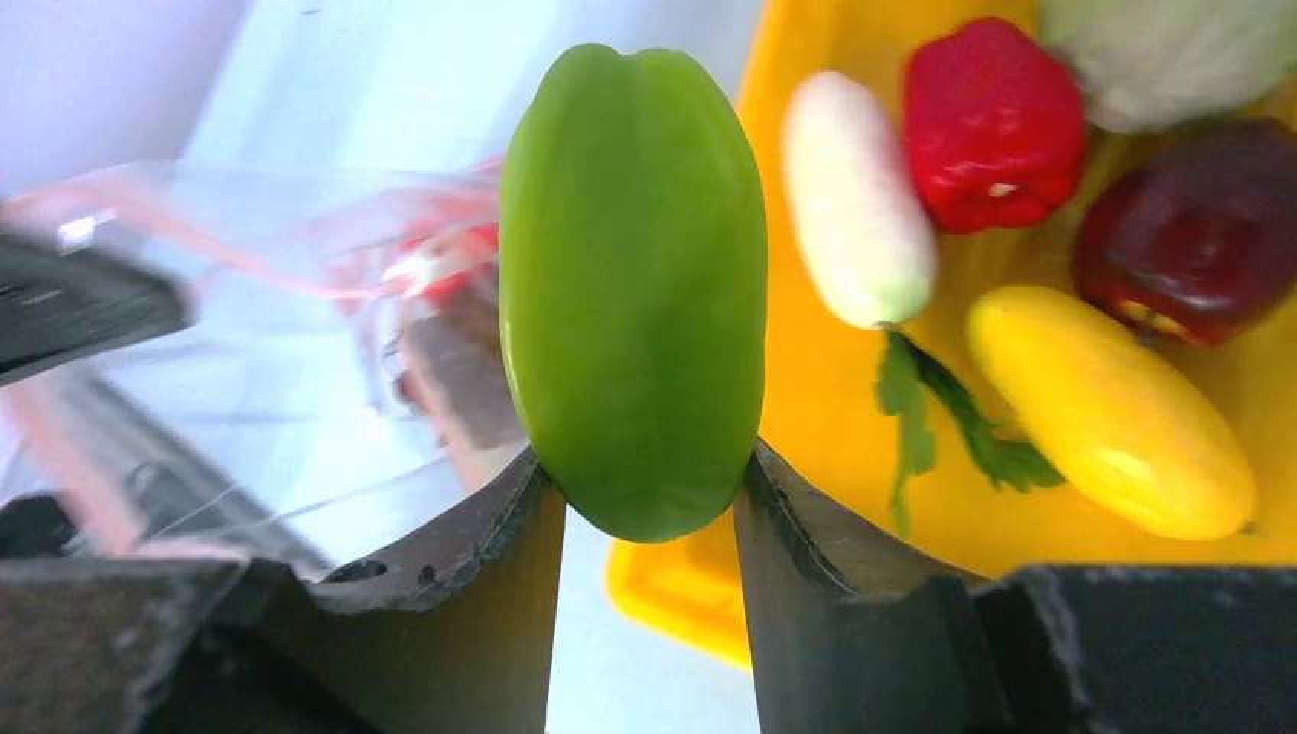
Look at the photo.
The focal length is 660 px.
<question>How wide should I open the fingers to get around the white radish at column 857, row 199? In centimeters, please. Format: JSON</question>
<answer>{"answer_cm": 5.6}</answer>
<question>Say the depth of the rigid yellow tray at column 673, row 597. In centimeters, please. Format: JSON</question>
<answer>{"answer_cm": 30.4}</answer>
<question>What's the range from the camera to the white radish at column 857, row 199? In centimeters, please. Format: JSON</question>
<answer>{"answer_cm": 29.3}</answer>
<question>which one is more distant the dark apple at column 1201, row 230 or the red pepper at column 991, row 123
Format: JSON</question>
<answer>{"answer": "red pepper"}</answer>
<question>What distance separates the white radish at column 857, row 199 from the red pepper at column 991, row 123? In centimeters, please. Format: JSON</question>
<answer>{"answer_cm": 6.0}</answer>
